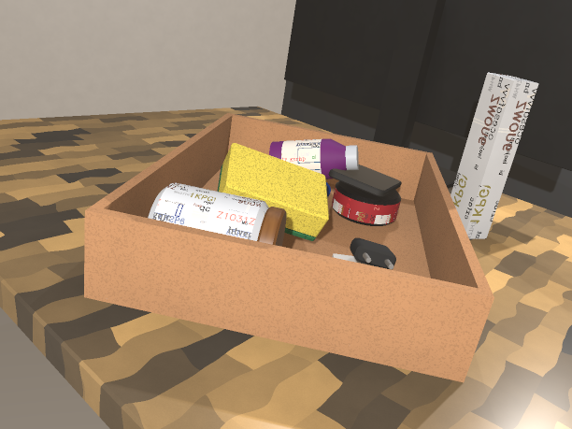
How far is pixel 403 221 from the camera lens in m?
0.66

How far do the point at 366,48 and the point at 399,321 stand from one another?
62.8 centimetres

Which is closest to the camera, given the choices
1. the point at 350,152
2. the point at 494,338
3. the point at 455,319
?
the point at 455,319

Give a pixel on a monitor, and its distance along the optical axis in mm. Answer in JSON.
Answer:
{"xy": [470, 21], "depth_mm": 745}

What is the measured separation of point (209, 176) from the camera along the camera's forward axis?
0.68 meters

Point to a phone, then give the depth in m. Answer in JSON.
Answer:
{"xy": [366, 180], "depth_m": 0.593}

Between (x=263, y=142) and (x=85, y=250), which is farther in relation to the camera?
(x=263, y=142)

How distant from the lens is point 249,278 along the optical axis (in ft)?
1.24

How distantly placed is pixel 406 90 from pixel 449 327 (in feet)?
1.74

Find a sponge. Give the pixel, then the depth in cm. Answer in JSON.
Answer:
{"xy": [278, 188], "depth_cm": 50.3}

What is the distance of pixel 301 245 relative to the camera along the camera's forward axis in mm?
547

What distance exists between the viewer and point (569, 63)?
66.4cm

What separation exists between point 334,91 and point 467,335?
660 millimetres

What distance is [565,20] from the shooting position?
65.8cm

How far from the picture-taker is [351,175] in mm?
596

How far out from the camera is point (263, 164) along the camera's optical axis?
519 millimetres

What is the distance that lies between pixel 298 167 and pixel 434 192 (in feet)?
0.57

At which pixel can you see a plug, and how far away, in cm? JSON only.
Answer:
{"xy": [372, 253], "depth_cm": 41.5}

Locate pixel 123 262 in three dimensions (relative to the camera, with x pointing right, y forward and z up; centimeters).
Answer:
(-12.3, 39.0, -3.6)

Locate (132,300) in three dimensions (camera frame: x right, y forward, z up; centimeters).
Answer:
(-12.0, 40.2, -6.7)

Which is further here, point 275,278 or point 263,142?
point 263,142
